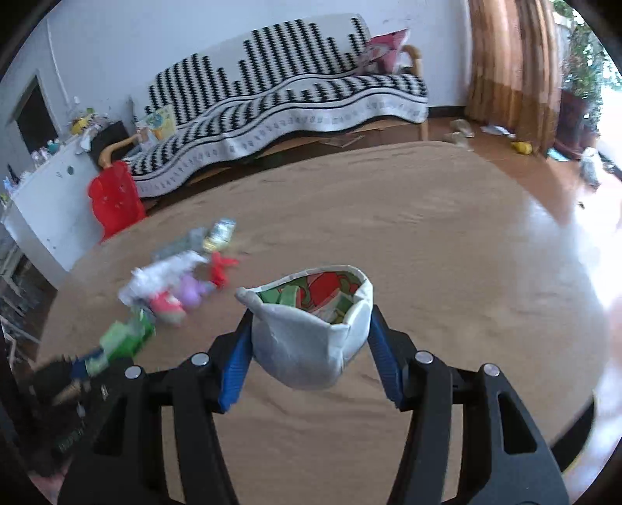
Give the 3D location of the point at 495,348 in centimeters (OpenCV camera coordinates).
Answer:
(16.6, 8.5, 15.6)

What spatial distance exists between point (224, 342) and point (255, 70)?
1529 millimetres

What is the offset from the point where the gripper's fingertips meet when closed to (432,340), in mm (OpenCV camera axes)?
(105, 39, 53)

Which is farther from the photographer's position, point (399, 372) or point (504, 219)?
point (504, 219)

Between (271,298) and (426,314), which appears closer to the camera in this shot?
(271,298)

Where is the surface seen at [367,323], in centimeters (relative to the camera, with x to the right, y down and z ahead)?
(2.5, 3.1, 10.1)

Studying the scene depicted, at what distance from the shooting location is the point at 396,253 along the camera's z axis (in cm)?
25.4

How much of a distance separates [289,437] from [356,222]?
25.3 cm

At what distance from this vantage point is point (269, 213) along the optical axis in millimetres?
353

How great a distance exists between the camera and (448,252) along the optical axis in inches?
9.33

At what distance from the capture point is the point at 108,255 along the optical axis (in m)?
0.425

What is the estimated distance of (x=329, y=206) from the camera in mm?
333

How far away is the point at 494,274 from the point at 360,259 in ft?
0.515

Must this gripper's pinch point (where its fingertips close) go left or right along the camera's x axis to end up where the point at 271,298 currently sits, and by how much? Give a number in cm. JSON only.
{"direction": "left", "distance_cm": 2.1}

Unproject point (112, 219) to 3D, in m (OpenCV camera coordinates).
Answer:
(-0.997, -0.178, 0.871)

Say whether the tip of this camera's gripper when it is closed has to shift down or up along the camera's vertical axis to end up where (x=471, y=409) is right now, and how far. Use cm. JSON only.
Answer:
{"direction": "down", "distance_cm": 1.9}

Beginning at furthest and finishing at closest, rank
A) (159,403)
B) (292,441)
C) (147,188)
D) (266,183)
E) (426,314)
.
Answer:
(147,188)
(266,183)
(426,314)
(292,441)
(159,403)

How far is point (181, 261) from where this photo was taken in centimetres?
25.6

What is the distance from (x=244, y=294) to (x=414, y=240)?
0.717 feet

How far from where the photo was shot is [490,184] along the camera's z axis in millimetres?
294

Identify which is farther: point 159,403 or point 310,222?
point 310,222

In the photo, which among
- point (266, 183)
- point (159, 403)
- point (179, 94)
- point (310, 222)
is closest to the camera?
point (159, 403)

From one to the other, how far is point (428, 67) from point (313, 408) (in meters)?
2.182

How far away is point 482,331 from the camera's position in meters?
0.171

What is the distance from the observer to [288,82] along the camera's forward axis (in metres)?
1.117

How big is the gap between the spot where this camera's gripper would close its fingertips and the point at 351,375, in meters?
0.089

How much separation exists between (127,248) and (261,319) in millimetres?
504
